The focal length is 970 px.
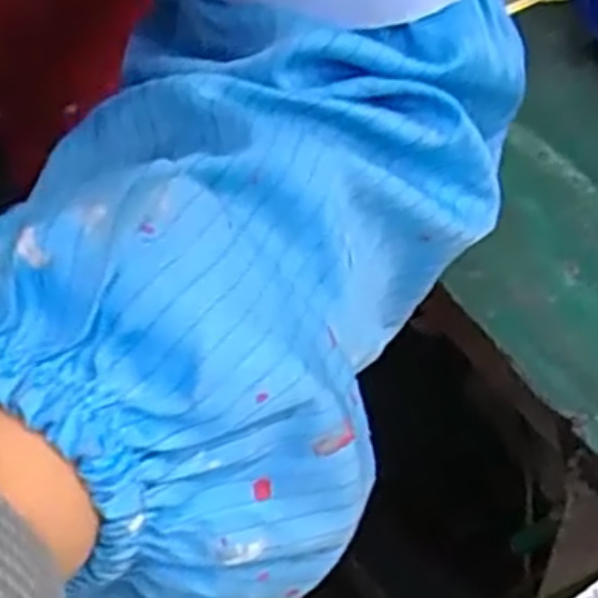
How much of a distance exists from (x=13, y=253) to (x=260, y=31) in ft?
0.311

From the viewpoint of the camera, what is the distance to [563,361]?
1.290 feet

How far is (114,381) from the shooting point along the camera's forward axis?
0.584 ft

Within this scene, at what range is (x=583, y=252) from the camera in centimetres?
44.2

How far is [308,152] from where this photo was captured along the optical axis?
222 millimetres

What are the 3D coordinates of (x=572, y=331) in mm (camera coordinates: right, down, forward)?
(116, 14, 405)

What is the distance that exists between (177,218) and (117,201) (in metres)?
0.011

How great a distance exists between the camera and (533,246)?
44.0 centimetres

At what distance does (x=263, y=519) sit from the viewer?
20.3 centimetres

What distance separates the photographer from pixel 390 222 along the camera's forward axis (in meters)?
0.246

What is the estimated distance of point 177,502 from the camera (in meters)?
0.191

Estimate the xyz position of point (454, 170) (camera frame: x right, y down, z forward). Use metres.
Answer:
(0.040, -0.033, 0.252)

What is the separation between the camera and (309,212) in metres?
0.223

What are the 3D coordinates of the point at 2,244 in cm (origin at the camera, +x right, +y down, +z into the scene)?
(-5.0, -0.9, 18.0)

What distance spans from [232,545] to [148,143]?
10.1 cm

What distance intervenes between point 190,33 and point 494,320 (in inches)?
7.26
